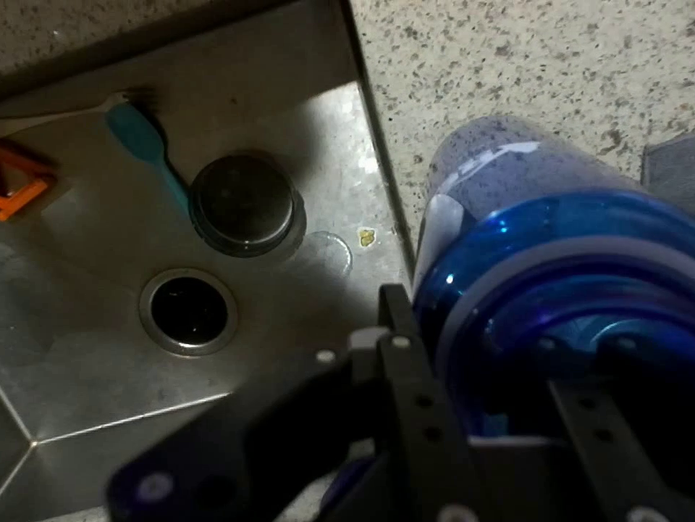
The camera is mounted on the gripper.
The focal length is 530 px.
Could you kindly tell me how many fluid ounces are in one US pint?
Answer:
16 fluid ounces
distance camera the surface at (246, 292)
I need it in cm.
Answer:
60.3
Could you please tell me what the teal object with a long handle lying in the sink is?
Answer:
It looks like a spoon or spatula.
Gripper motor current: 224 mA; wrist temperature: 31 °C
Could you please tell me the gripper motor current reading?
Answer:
224 mA
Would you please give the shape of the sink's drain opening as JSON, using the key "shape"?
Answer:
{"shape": "round"}
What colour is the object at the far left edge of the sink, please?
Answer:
Orange
